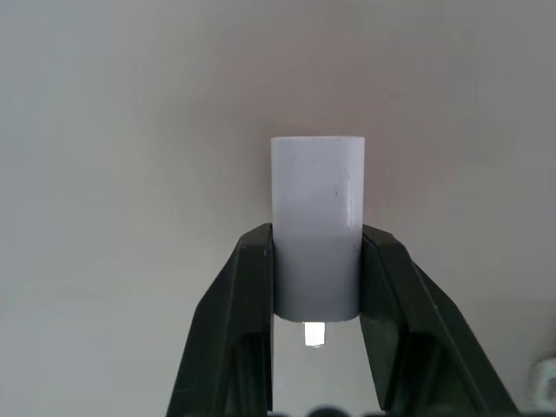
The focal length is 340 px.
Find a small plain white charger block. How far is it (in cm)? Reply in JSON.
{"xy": [317, 169], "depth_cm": 8.1}
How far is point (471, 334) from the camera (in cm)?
6.3
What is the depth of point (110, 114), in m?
0.110
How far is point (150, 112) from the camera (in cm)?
10.8
